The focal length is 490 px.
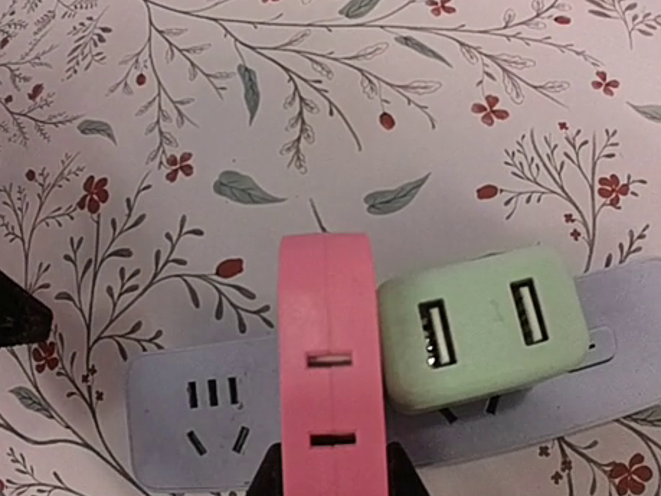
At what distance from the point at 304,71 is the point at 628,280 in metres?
0.157

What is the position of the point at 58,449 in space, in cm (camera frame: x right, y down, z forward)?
(-11.4, 8.7, 17.4)

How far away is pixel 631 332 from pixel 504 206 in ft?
0.243

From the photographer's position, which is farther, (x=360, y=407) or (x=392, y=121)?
(x=392, y=121)

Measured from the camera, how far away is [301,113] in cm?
20.1

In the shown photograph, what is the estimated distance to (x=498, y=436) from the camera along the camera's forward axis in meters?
0.117

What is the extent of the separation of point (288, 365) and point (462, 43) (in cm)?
17.3

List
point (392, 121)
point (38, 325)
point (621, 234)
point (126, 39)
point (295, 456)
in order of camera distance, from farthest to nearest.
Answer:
point (126, 39)
point (392, 121)
point (621, 234)
point (38, 325)
point (295, 456)

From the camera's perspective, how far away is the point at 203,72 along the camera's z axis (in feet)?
0.721

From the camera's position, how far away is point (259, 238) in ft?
0.611

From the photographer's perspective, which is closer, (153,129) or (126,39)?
(153,129)

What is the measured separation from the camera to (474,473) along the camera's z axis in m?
0.146

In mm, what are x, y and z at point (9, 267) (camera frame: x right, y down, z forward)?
(-159, 12, 208)

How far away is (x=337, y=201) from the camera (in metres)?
0.185

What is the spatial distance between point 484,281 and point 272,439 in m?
0.075

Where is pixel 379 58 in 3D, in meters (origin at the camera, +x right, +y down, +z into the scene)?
(0.021, -0.082, 0.202)

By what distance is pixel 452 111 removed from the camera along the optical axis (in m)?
0.187

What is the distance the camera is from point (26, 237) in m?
0.211

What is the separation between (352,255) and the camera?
0.273 feet

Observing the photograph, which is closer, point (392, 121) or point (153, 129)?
point (392, 121)

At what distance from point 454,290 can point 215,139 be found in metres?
0.148

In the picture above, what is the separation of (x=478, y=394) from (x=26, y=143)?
0.850 feet

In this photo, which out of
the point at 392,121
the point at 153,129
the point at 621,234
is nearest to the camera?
the point at 621,234
